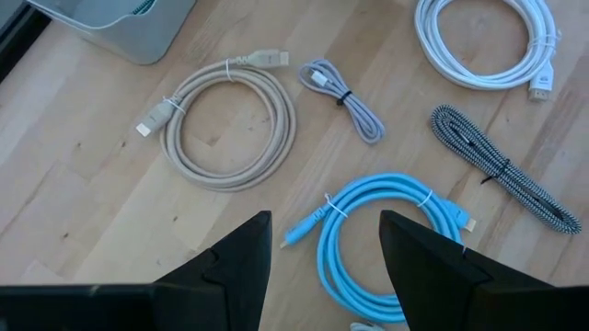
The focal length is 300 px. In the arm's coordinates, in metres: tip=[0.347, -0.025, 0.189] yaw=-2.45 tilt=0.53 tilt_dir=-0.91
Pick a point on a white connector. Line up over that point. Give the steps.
White connector: at (543, 81)
Going straight down, the gripper lands at: (305, 221)
Error right in the image ≈ 0.250 m
Error up in the image ≈ 0.142 m
Image right, in the arm's axes = (cos(yaw), sin(yaw)) = (cos(-2.45), sin(-2.45)) = (-0.770, -0.638)
Image up, in the arm's axes = (-sin(yaw), cos(yaw)) = (0.638, -0.770)
Move = error right · image right + error up · image up = 0.250 · (-0.770, -0.638) + 0.142 · (0.638, -0.770) = (-0.102, -0.269) m
Goal = tip + move = (0.347, -0.025) + (-0.102, -0.269) = (0.245, -0.294) m
Distance to move = √((-0.102)² + (-0.269)²) = 0.288 m
Lined up before the move (within 0.02 m)? 0.288 ≥ 0.02, so no
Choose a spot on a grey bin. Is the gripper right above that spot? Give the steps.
Grey bin: at (130, 26)
Going straight down, the gripper lands at: (305, 221)
Error right in the image ≈ -0.162 m
Error up in the image ≈ 0.179 m
Image right, in the arm's axes = (cos(yaw), sin(yaw)) = (cos(-2.45), sin(-2.45)) = (-0.770, -0.638)
Image up, in the arm's axes = (-sin(yaw), cos(yaw)) = (0.638, -0.770)
Move = error right · image right + error up · image up = -0.162 · (-0.770, -0.638) + 0.179 · (0.638, -0.770) = (0.239, -0.034) m
Goal = tip + move = (0.347, -0.025) + (0.239, -0.034) = (0.586, -0.059) m
Distance to move = √(0.239² + (-0.034)²) = 0.241 m
Lined up (within 0.02 m)? 0.241 ≥ 0.02, so no
